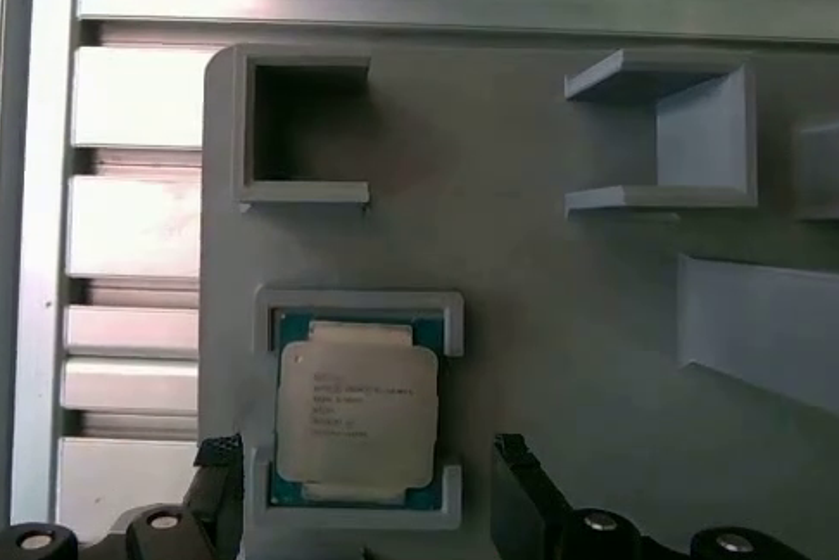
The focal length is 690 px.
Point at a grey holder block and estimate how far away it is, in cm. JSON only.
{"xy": [698, 94], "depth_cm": 18.0}
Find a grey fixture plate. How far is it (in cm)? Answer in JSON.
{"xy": [472, 149], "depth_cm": 20.4}
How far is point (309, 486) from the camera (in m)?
0.187
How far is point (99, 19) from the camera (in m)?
0.215
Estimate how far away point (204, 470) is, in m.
0.132
